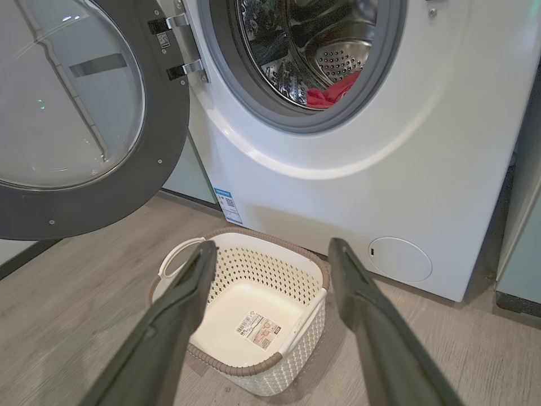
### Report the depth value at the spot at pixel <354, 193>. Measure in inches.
The camera is 18.2 inches from the spot at pixel <354, 193>.

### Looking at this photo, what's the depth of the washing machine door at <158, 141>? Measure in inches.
20.0 inches, roughly.

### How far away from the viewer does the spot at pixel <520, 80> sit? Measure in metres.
I'd estimate 0.254 metres.

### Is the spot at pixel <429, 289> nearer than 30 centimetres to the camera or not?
no

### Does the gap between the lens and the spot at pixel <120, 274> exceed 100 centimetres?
no

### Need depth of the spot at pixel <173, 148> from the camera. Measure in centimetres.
53.8 centimetres or so.

